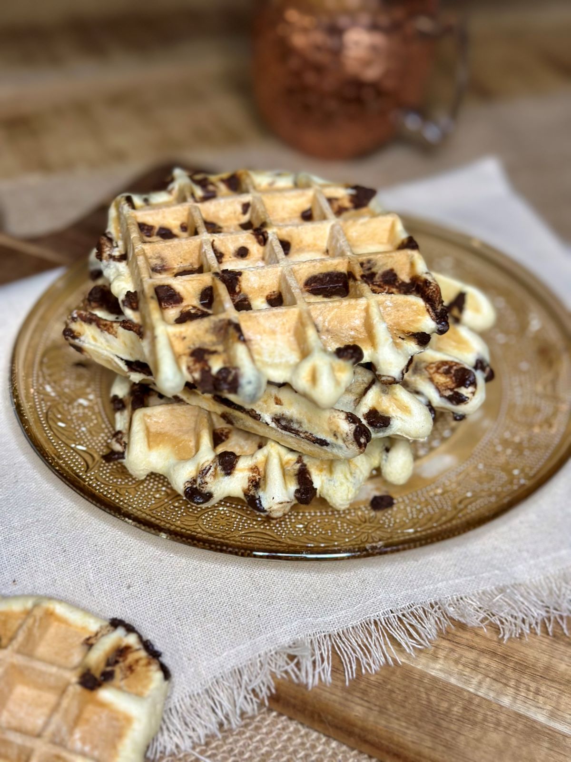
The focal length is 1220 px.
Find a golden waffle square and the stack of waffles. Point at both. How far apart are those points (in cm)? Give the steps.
Golden waffle square: at (270, 283), depth ≈ 40.3 cm
Stack of waffles: at (274, 337), depth ≈ 38.0 cm
Offset across the image ≈ 1.9 cm
Depth offset = 40.3 - 38.0 = 2.3 cm
Total distance = √(offset across the image² + depth offset²) = √(1.9² + 2.3²) = 3.0 cm
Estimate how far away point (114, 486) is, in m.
0.39
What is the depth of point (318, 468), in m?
0.40
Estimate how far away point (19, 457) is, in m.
0.41
